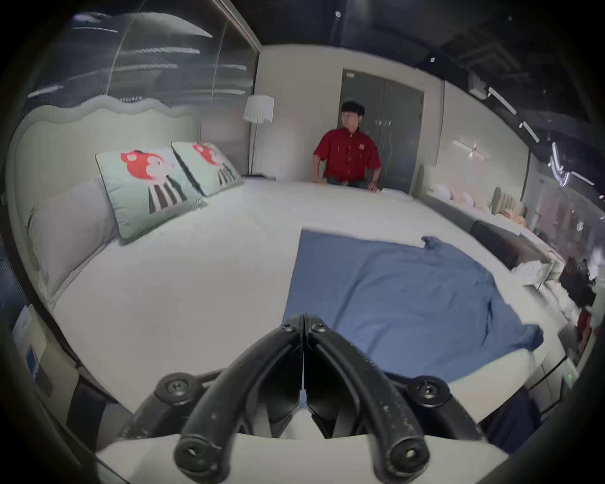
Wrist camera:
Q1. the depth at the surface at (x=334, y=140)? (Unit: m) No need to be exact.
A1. 1.43 metres

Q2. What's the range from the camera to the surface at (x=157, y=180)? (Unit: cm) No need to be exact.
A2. 50 centimetres

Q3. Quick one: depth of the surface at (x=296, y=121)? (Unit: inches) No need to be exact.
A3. 94 inches

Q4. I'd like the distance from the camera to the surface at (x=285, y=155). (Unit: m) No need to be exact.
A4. 2.62 metres

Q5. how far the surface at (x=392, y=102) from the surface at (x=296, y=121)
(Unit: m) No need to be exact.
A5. 1.62 metres

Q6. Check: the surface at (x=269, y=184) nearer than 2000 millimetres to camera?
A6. yes

